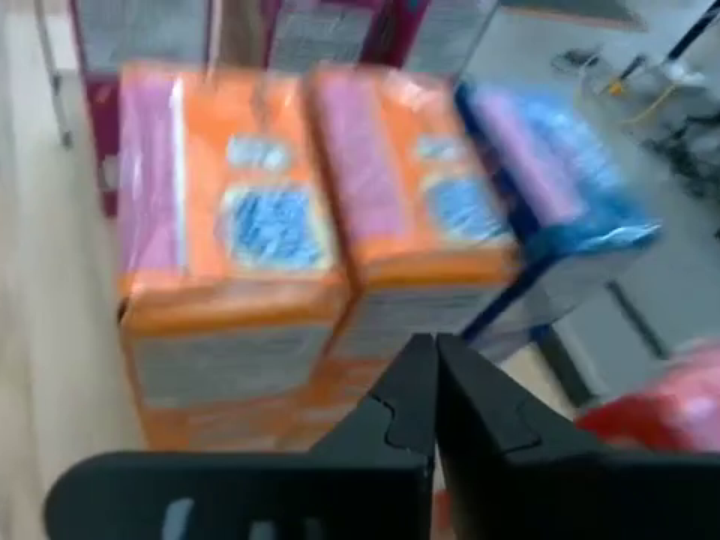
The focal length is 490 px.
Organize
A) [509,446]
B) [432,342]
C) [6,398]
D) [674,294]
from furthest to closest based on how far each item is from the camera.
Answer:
1. [674,294]
2. [6,398]
3. [432,342]
4. [509,446]

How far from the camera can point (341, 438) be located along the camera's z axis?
2.40 inches

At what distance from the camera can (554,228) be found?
0.138 meters

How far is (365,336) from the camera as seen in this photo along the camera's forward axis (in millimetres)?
127

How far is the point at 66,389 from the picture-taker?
221 millimetres

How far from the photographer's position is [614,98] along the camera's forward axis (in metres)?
2.451

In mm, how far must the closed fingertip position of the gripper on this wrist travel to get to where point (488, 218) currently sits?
38

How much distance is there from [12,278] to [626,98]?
2.898m

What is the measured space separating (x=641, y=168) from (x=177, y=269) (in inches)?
97.78

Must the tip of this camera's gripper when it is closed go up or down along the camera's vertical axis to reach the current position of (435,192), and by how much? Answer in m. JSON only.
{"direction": "up", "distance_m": 0.038}

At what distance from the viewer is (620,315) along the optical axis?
155.6cm

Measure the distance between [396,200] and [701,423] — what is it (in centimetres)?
9.3

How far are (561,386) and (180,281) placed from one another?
0.281 m

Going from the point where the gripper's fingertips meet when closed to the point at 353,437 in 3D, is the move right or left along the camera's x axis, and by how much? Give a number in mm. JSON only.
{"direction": "left", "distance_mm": 17}

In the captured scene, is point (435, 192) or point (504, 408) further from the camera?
point (435, 192)

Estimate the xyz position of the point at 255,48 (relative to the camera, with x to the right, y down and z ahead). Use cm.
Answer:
(-4.2, -8.9, 19.7)

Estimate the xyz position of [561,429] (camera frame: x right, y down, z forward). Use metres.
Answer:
(0.027, 0.021, 0.062)

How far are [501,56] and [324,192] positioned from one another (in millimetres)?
2498

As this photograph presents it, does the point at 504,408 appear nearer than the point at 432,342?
Yes

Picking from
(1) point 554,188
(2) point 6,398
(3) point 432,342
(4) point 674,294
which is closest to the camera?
(3) point 432,342

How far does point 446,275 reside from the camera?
0.367ft

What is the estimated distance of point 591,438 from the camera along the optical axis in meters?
0.060

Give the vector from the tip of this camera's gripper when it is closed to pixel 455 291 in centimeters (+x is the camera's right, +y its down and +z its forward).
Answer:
(0.7, -1.3, 0.9)

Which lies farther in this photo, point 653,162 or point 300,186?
point 653,162

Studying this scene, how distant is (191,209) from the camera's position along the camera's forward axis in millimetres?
97

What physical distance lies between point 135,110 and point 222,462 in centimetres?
9.9

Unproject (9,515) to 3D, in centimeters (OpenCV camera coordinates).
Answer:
(-13.4, 9.4, 19.1)
